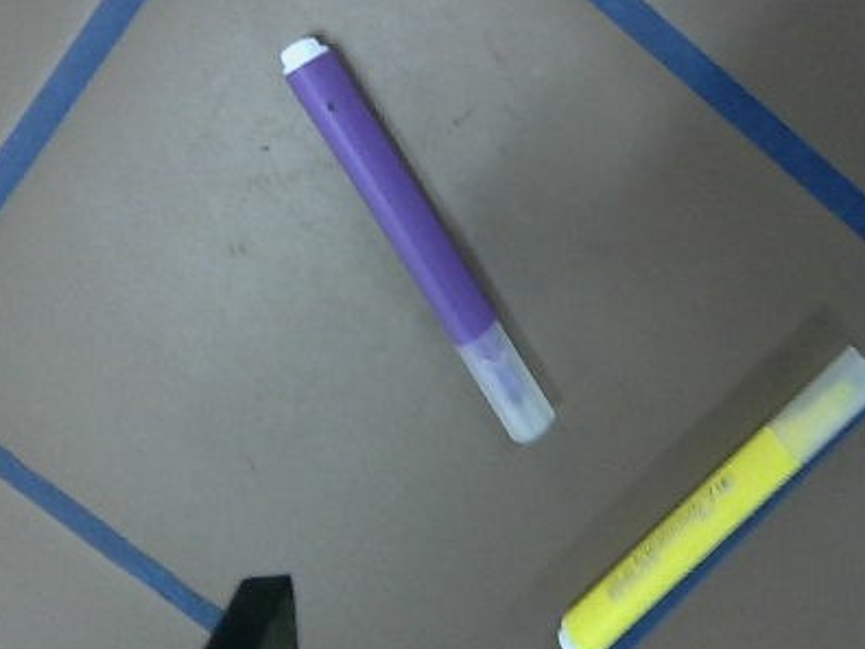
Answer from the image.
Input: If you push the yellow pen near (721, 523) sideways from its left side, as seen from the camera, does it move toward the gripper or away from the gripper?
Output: away from the gripper
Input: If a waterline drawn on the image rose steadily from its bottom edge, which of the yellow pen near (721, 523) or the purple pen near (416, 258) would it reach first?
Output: the yellow pen
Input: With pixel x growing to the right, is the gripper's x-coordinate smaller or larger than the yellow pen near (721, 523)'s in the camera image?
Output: smaller
